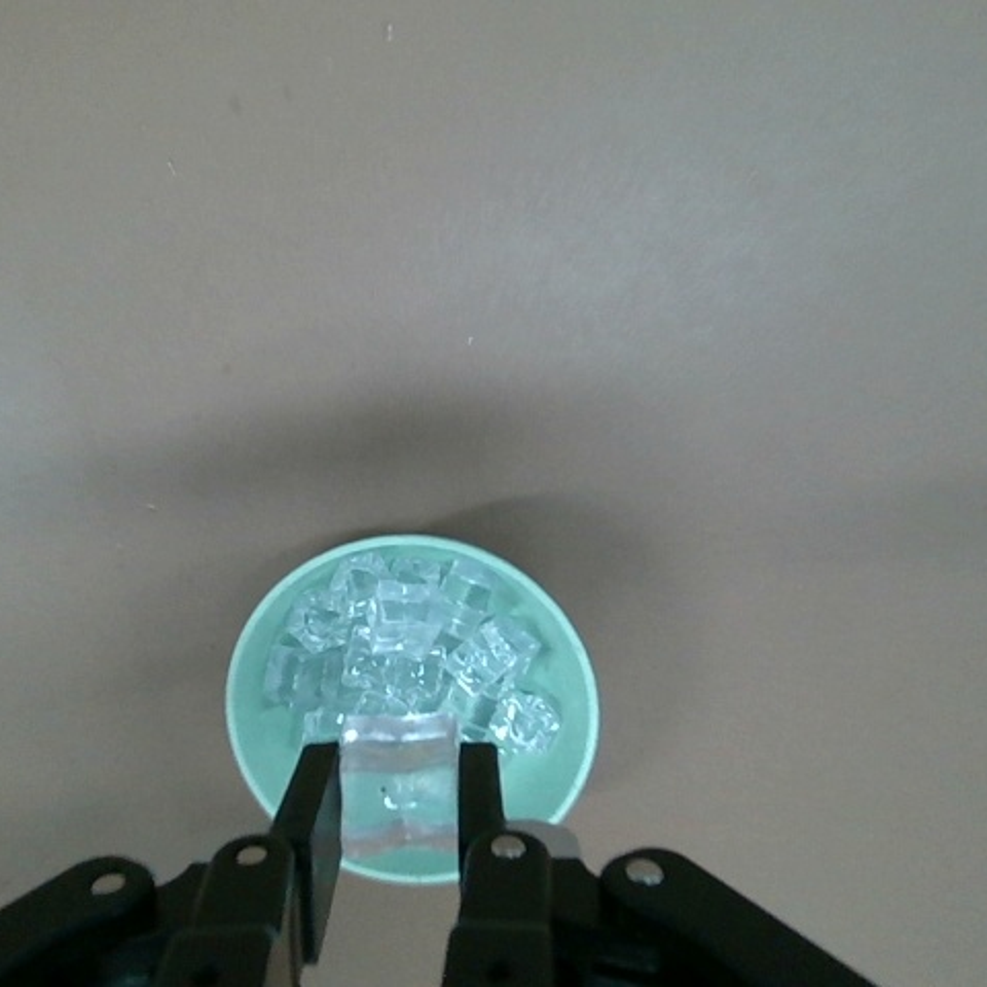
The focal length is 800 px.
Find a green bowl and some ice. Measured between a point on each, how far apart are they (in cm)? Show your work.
Green bowl: pixel (539, 782), depth ≈ 30.6 cm
Ice: pixel (525, 720), depth ≈ 31.2 cm
Gap in the image plane ≈ 2.3 cm
Depth gap = 31.2 - 30.6 = 0.6 cm
Total distance = √(gap in the image plane² + depth gap²) = √(2.3² + 0.6²) = 2.4 cm
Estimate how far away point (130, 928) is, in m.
0.104
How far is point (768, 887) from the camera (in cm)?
34.8
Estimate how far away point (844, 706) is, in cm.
33.0
